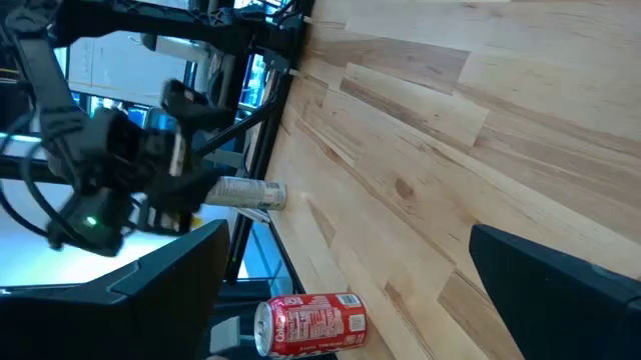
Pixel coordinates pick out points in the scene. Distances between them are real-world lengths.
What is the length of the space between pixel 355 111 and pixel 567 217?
12.22 inches

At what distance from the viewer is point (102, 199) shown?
14.21 inches

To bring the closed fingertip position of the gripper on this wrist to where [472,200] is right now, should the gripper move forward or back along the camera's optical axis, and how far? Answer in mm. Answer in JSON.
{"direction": "forward", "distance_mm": 178}

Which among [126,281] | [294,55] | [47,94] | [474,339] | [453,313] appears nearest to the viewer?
[126,281]

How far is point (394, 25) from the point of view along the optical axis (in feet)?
1.37

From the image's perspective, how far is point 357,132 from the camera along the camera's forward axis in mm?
463

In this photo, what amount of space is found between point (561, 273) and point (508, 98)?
0.24 metres

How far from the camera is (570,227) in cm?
21.8

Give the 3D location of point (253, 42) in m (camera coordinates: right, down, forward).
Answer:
(-0.143, -0.277, 0.647)

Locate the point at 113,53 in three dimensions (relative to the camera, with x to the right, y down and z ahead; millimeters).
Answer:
(-1558, -938, 2360)

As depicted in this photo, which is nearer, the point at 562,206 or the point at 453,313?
the point at 562,206

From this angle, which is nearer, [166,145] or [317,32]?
[166,145]

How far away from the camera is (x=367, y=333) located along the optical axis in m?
0.39

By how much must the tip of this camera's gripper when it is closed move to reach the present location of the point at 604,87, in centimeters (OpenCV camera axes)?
(17.2, -8.0, 10.1)

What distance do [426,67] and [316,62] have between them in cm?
30.3

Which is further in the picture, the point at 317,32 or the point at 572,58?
the point at 317,32

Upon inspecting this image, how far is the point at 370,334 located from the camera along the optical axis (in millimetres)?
385

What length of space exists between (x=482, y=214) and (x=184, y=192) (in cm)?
29.5

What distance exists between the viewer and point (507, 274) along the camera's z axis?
0.09 metres

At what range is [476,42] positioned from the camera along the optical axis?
303mm

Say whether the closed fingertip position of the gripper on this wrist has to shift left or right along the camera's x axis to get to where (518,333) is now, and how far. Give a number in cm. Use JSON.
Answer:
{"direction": "right", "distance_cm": 4.1}

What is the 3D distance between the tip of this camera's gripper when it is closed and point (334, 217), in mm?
384

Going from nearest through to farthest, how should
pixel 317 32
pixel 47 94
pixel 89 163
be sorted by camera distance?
pixel 89 163
pixel 47 94
pixel 317 32

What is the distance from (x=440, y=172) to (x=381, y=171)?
9.4 cm

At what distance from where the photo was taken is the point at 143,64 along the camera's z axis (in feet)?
8.08

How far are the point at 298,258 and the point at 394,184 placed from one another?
0.887ft

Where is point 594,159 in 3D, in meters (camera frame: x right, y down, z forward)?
(0.177, -0.014, 0.211)
